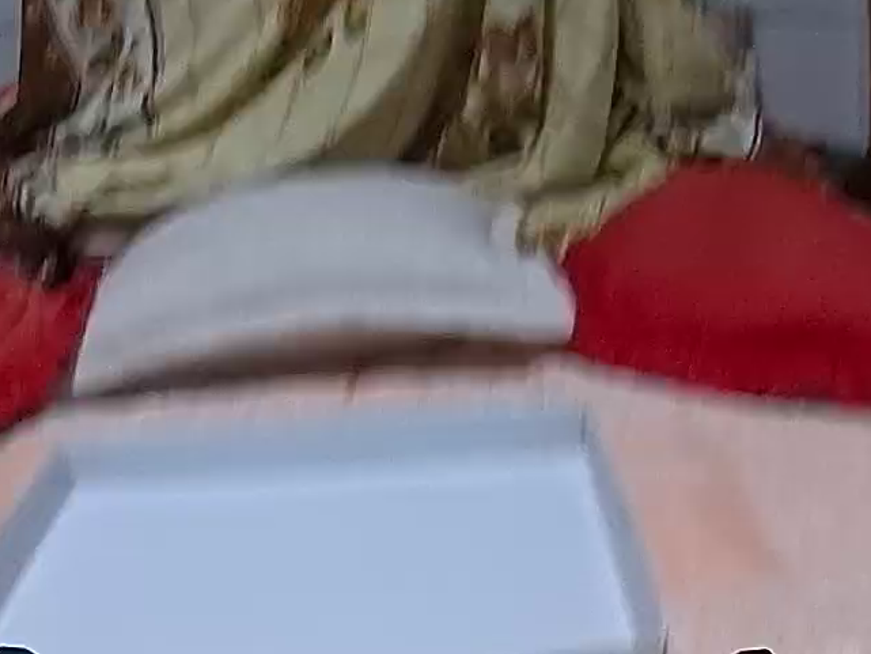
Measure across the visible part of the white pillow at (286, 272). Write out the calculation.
Physical size ≈ 32.8 cm
Opposite edges: (98, 292), (516, 249)
Size in pixels = √((516 − 98)² + (292 − 249)²) = 420 px
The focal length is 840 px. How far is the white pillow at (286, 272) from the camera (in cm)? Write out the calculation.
Distance = focal length × physical size / size in pixels = 840 × 32.8 / 420 = 65.6 cm
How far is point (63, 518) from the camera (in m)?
0.500
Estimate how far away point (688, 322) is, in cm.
56.8
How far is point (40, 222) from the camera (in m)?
1.023
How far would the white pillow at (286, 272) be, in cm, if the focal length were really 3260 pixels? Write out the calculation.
Distance = focal length × physical size / size in pixels = 3260 × 32.8 / 420 = 254.6 cm
